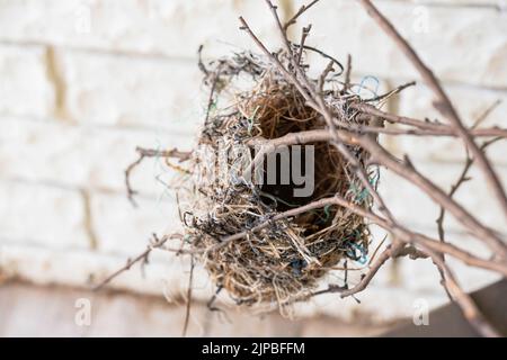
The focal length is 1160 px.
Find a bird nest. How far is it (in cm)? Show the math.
Location: (266, 206)
Edges: (252, 55), (286, 305)
Apparent size = √((286 − 252)² + (305 − 55)²) = 252 px
Real size ≈ 11.5 cm
Distance = focal length × real size / apparent size = 1160 × 11.5 / 252 = 52.9 cm
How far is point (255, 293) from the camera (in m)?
0.56
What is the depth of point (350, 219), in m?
0.52
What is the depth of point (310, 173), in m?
0.55
